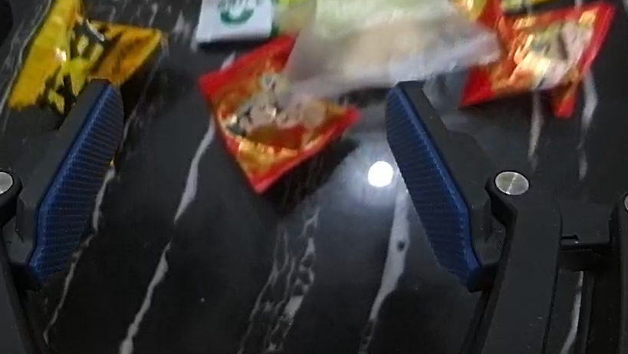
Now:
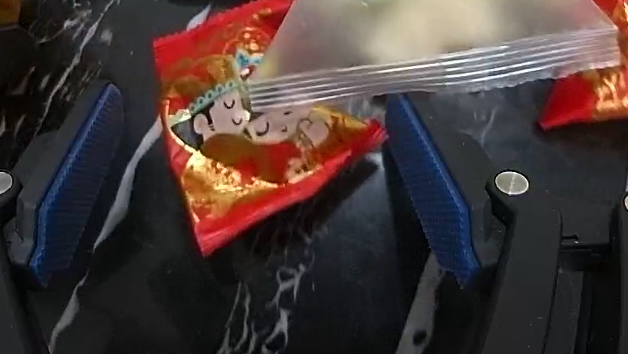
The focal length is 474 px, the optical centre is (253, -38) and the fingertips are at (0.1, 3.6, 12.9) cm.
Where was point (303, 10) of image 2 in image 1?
[301, 47]
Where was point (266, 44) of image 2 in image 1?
[280, 69]
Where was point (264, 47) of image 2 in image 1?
[279, 71]
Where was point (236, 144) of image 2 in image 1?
[268, 131]
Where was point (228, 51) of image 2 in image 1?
[256, 76]
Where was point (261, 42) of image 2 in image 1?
[277, 68]
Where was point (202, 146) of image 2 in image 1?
[247, 135]
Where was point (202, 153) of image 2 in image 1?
[247, 139]
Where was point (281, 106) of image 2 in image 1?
[294, 103]
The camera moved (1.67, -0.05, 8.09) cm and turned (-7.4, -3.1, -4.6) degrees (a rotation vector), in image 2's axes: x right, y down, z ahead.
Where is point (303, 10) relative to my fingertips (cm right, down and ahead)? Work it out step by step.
Same point in image 1: (301, 47)
Lens distortion: too large to triangulate
Depth by eye: about 11.3 cm
Right of the camera = (x - centre x) * depth / focal length = (303 - 253) * 11.3 / 474 = 1.2 cm
Down from the camera = (y - centre y) * depth / focal length = (10 - (-38)) * 11.3 / 474 = 1.1 cm
Offset = (right, down, depth) - fingertips = (1.2, 1.1, 11.3) - (0.1, 3.6, 12.9) = (1.1, -2.5, -1.6) cm
If I closed now, would that point be between the fingertips? no
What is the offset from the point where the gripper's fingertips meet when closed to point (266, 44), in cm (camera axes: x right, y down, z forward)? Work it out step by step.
Same point in image 1: (280, 69)
Lens distortion: too large to triangulate
Depth by eye: about 12.6 cm
Right of the camera = (x - centre x) * depth / focal length = (266 - 253) * 12.6 / 474 = 0.3 cm
Down from the camera = (y - centre y) * depth / focal length = (44 - (-38)) * 12.6 / 474 = 2.2 cm
Offset = (right, down, depth) - fingertips = (0.3, 2.2, 12.6) - (0.1, 3.6, 12.9) = (0.2, -1.4, -0.3) cm
If I closed now, would that point be between the fingertips? maybe
